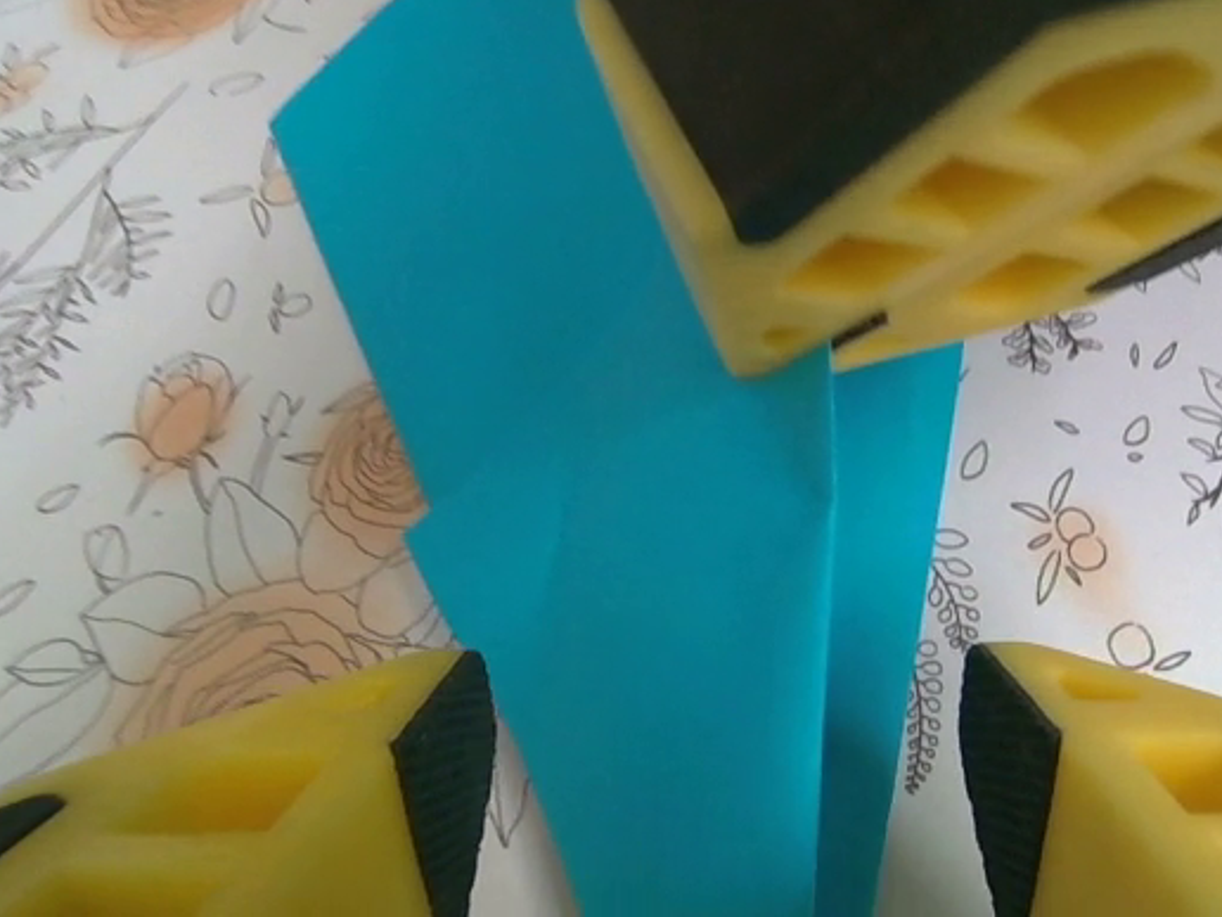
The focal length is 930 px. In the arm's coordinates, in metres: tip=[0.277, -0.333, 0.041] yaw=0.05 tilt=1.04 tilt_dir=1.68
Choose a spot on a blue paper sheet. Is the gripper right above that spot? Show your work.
Blue paper sheet: at (680, 560)
Spot straight below the gripper: (730, 702)
Gap right in the image ≈ -0.005 m
Gap up in the image ≈ 0.015 m
Image right, in the arm's axes = (cos(yaw), sin(yaw)) = (cos(0.05), sin(0.05)) = (0.999, 0.050)
Image up, in the arm's axes = (-sin(yaw), cos(yaw)) = (-0.050, 0.999)
Move = gap right * image right + gap up * image up = -0.005 * (0.999, 0.050) + 0.015 * (-0.050, 0.999) = (-0.006, 0.015) m
Target = tip + move = (0.277, -0.333) + (-0.006, 0.015) = (0.271, -0.318) m
Distance to move = sqrt((-0.006)^2 + 0.015^2) = 0.016 m
Lined up (within 0.02 m)? 0.016 < 0.02, so yes
